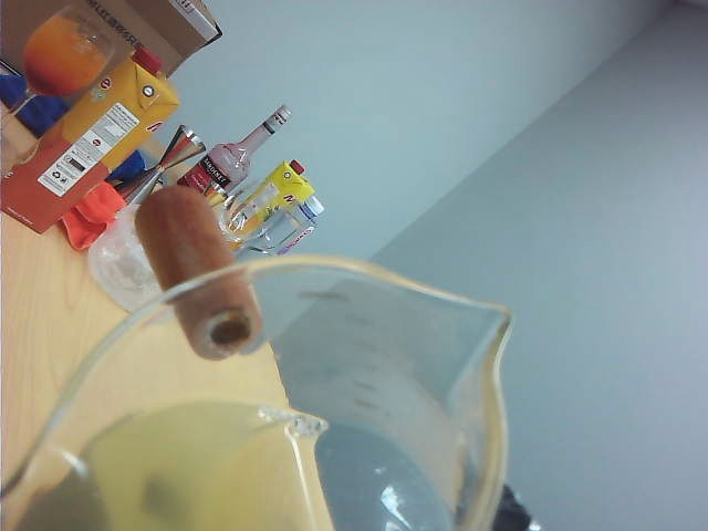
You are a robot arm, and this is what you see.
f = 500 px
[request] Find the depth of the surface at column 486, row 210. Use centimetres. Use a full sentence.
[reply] Relative to the camera, the surface at column 486, row 210 sits at a depth of 221.4 cm.
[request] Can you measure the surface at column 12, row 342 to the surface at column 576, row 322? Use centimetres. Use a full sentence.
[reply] As the crow flies, the surface at column 12, row 342 to the surface at column 576, row 322 is 163.8 cm.
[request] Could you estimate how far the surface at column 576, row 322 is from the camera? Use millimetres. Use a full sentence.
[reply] Seen from the camera, the surface at column 576, row 322 lies at a depth of 1711 mm.
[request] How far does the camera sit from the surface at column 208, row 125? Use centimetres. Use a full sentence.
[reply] The z-distance from the camera to the surface at column 208, row 125 is 180.2 cm.
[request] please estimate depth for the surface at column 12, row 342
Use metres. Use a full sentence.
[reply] The depth of the surface at column 12, row 342 is 0.460 m.
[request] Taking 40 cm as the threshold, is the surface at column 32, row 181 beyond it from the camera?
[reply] yes
